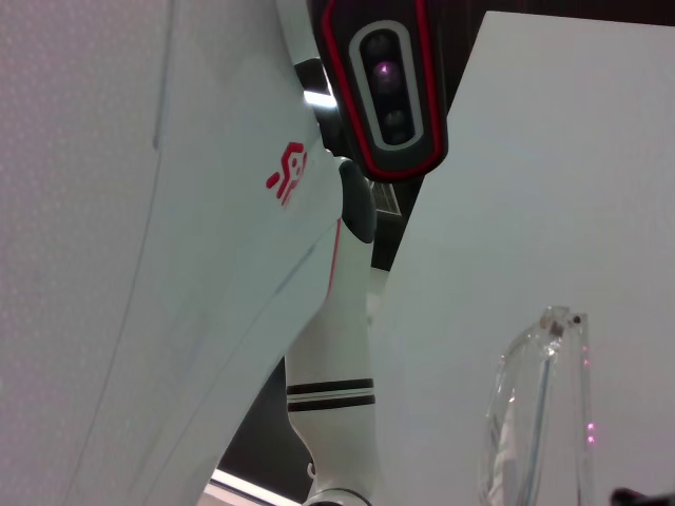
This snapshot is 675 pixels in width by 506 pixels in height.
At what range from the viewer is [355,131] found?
1.010 ft

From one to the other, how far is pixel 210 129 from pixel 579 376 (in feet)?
2.30

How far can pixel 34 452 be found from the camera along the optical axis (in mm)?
196

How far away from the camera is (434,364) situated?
85.0 centimetres

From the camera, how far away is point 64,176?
0.18 meters

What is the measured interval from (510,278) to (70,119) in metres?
0.77

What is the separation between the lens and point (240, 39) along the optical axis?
0.760 feet

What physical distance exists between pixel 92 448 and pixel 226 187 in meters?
0.10

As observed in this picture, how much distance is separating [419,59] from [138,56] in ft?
0.41

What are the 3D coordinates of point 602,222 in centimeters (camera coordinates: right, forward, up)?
(35.4, 88.2, 4.3)

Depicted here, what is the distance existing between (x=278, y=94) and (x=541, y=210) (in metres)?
0.71

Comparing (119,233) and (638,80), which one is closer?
(119,233)

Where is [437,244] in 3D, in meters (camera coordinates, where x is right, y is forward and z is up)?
(0.133, 0.918, 0.015)

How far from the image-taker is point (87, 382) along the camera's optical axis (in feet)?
0.69

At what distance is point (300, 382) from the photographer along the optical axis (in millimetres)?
467

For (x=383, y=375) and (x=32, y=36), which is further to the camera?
(x=383, y=375)

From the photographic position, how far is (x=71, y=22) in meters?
0.17

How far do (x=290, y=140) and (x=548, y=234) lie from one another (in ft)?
2.25

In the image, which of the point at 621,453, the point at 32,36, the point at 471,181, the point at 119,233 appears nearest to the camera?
the point at 32,36

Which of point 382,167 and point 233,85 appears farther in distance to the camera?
point 382,167

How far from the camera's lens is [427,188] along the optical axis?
95.6cm

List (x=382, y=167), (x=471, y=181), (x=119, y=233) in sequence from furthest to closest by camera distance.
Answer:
(x=471, y=181) → (x=382, y=167) → (x=119, y=233)

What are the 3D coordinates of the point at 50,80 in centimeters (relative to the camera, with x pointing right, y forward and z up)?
(-7.7, 17.0, 4.6)
